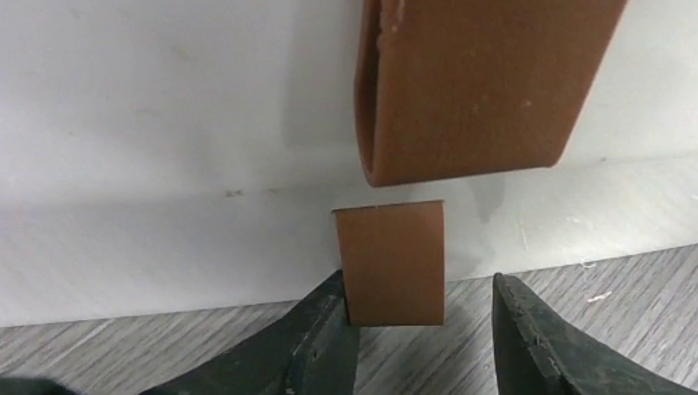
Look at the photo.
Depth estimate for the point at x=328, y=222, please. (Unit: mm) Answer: 120
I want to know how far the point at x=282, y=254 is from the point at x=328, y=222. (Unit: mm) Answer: 16
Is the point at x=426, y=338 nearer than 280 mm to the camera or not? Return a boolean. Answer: True
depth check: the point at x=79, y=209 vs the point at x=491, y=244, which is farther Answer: point at x=491, y=244
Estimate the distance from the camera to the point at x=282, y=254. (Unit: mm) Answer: 131
